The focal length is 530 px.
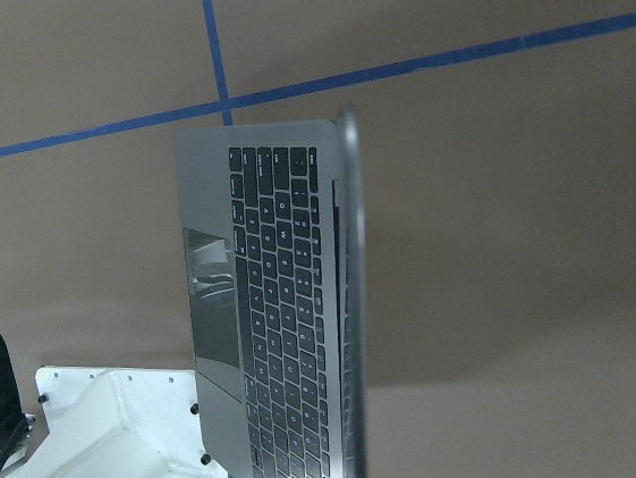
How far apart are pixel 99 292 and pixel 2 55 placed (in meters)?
0.291

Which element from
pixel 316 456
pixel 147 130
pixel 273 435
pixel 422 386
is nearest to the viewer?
pixel 316 456

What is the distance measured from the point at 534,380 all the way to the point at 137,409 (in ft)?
1.413

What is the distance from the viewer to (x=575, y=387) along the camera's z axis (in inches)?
16.30

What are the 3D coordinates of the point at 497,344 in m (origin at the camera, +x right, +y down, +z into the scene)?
(0.147, 0.086, 0.431)

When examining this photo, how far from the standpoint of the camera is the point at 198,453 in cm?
57.9

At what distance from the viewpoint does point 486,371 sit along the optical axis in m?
0.438

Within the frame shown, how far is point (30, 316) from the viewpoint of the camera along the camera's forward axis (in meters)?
0.669

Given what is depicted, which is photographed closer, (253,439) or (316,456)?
(316,456)

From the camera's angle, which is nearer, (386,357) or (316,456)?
(316,456)

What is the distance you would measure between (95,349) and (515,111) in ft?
1.739

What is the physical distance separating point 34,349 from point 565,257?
0.634m

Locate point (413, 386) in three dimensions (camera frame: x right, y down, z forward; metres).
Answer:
(0.085, 0.131, 0.469)

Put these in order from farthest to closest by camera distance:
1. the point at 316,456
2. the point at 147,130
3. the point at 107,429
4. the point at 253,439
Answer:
the point at 107,429, the point at 147,130, the point at 253,439, the point at 316,456

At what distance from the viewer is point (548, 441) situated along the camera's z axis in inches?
16.94

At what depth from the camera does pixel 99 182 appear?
0.578m

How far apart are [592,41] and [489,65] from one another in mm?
70

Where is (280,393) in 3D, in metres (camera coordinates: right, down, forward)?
(-0.026, 0.105, 0.359)

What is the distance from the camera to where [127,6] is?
1.695 ft

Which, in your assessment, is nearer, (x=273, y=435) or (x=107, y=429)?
(x=273, y=435)

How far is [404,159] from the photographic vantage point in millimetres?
435

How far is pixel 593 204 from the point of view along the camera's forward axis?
38.8 centimetres

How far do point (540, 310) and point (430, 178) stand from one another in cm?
13.6
